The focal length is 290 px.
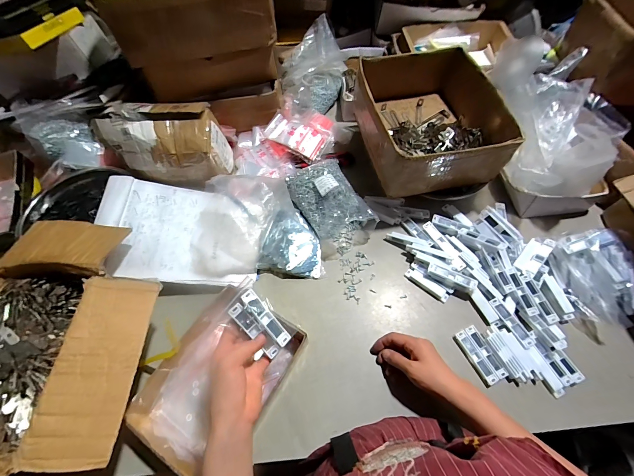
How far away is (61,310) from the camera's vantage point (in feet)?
1.591

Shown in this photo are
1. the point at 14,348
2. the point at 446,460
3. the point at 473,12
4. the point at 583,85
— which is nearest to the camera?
the point at 446,460

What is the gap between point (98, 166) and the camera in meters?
0.669

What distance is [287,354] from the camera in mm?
514

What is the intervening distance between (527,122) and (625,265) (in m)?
0.306

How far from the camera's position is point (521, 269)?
573mm

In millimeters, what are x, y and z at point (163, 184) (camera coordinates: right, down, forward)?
(-340, -119, 641)

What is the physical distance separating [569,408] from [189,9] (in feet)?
3.221

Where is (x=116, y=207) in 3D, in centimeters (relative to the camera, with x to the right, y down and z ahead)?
(-40.3, -6.2, 58.1)

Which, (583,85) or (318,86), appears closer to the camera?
(583,85)

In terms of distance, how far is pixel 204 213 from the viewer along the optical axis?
62.0cm

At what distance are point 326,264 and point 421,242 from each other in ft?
0.674

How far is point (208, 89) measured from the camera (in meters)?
0.654

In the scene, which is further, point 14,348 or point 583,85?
point 583,85

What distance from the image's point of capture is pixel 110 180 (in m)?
0.599

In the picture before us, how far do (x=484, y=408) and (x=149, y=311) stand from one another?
50.3cm

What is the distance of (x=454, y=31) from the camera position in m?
0.818

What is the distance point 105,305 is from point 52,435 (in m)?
0.156

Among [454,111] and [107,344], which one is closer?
[107,344]

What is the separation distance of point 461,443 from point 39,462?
0.467m

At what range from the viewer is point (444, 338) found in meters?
0.545

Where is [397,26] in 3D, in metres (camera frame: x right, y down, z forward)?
(0.224, -0.590, 0.808)

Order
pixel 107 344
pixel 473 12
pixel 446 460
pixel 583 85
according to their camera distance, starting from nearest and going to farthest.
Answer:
pixel 446 460 → pixel 107 344 → pixel 583 85 → pixel 473 12
